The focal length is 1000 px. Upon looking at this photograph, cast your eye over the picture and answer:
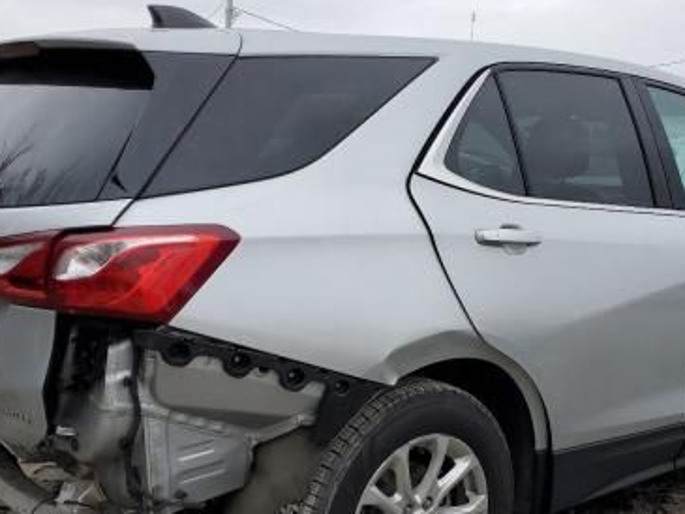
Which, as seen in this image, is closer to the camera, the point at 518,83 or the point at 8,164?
the point at 8,164

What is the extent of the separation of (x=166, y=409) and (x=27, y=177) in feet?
2.27

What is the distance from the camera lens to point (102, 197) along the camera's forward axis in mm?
2346

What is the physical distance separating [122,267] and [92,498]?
573 mm

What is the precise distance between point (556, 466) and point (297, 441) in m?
0.98

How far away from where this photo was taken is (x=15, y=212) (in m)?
2.41

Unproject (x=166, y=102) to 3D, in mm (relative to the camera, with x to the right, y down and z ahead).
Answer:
(-419, -368, 2479)

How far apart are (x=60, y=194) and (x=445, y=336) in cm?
101

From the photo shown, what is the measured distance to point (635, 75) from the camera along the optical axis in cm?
354

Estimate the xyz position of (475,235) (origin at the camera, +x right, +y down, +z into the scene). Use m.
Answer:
(0.37, -0.06, 2.74)

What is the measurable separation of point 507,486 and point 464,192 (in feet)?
2.83

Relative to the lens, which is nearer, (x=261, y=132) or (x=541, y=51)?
(x=261, y=132)

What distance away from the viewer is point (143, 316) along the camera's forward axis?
2.24 metres

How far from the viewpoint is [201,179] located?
2.40 m

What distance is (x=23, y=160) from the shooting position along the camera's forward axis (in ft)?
8.49

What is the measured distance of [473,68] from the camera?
2969 millimetres

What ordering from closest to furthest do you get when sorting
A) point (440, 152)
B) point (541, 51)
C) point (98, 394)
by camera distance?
point (98, 394) < point (440, 152) < point (541, 51)

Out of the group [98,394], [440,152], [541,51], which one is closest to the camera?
[98,394]

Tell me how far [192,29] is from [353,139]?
579mm

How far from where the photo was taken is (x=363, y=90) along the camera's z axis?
8.98 ft

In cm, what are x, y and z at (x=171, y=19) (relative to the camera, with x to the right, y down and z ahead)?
(-49, -68, 299)

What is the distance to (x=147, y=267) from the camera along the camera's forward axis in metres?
2.25

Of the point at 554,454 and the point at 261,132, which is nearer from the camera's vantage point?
the point at 261,132
